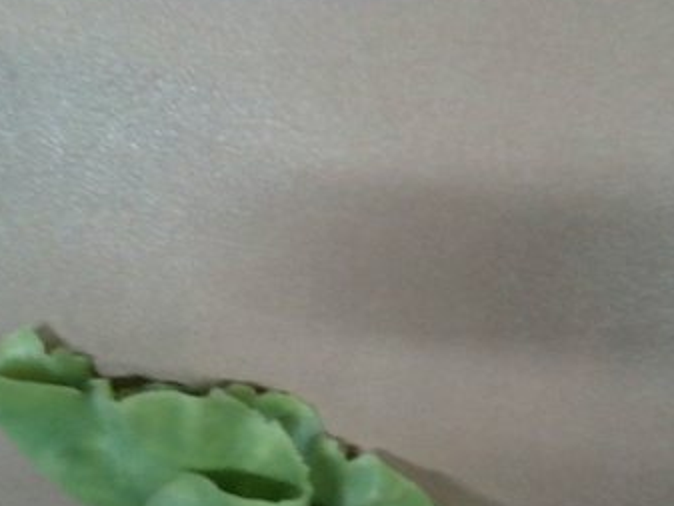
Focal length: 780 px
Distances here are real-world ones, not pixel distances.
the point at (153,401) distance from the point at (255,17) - 7 cm
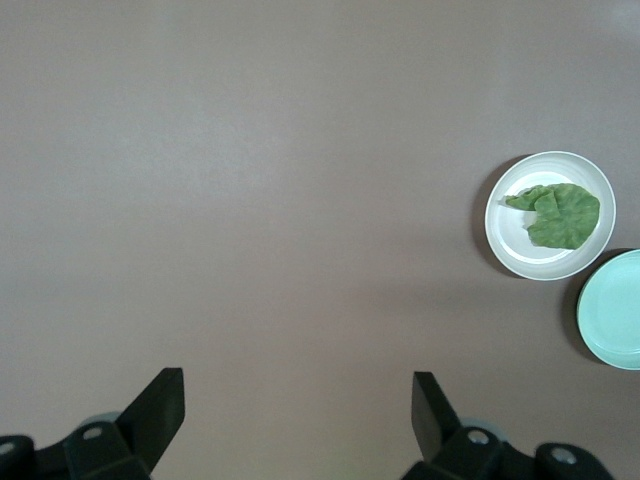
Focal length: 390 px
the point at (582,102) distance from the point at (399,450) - 64 cm
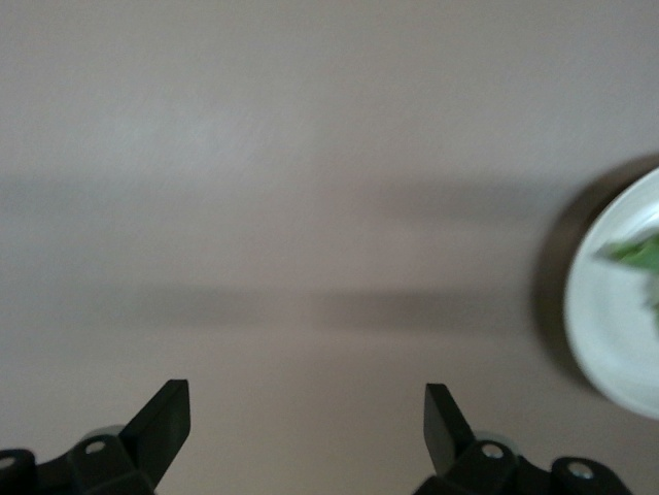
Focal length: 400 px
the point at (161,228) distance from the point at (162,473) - 21 cm
